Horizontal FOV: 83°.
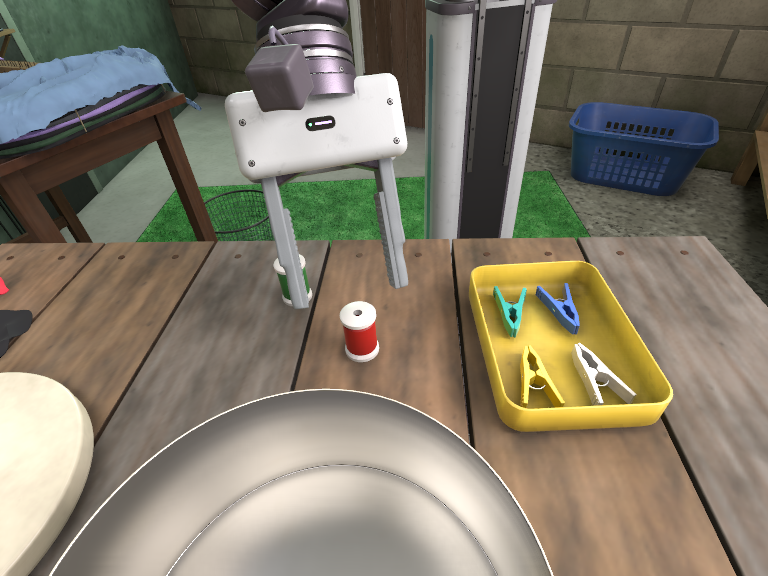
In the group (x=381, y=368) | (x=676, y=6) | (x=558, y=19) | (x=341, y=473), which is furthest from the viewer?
(x=558, y=19)

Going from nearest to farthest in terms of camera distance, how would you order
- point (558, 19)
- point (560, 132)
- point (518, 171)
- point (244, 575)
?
1. point (244, 575)
2. point (518, 171)
3. point (558, 19)
4. point (560, 132)

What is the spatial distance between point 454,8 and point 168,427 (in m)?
0.702

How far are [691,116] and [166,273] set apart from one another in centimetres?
235.8

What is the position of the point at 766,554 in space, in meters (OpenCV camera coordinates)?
(0.207, 0.144, 0.233)

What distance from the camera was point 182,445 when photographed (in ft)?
0.699

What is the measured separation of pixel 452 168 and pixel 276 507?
0.729m

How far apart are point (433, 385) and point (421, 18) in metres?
2.490

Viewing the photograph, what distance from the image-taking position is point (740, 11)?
173.3 cm

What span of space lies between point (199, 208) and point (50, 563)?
105.5 cm

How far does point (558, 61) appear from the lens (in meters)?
2.147

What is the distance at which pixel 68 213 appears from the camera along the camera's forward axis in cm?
165.4

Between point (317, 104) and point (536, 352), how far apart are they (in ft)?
0.803

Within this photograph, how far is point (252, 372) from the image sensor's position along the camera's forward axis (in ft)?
1.135

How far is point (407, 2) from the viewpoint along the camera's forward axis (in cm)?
228.5

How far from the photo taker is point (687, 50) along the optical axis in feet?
6.174

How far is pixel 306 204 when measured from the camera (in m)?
2.047

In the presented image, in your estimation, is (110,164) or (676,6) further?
(110,164)

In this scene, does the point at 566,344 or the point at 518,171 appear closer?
the point at 566,344

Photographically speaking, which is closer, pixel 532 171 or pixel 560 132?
pixel 532 171

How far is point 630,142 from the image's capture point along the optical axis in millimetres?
1841

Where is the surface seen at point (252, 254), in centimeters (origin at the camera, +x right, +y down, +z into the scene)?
(-14.3, -3.6, 46.9)

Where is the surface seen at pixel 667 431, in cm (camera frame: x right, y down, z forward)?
(19.5, 9.8, 29.5)
